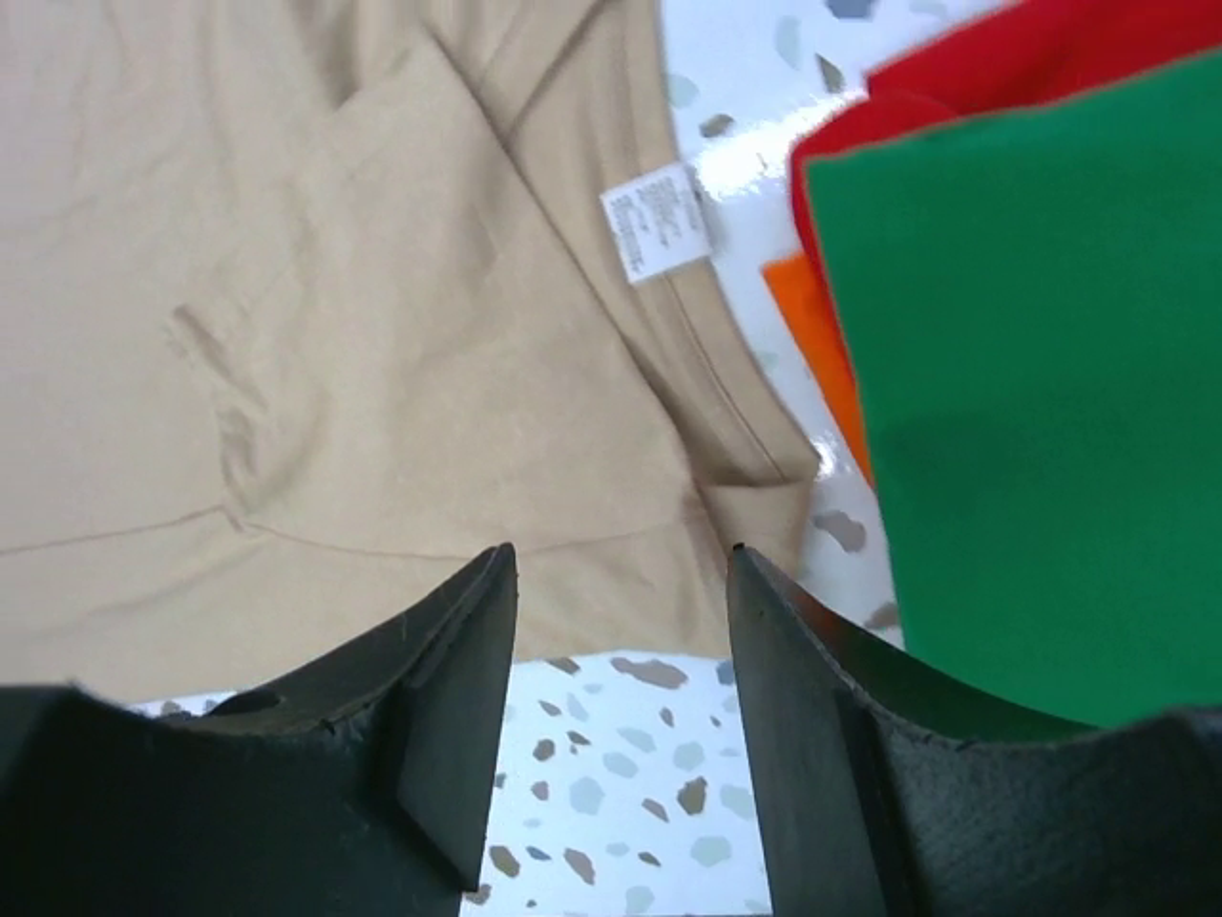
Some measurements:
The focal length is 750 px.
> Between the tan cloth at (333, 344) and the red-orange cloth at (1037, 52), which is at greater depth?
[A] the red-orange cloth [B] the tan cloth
[B]
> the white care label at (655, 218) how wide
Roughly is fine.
0.03 metres
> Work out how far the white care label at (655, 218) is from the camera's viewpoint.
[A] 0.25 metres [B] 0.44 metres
[A]
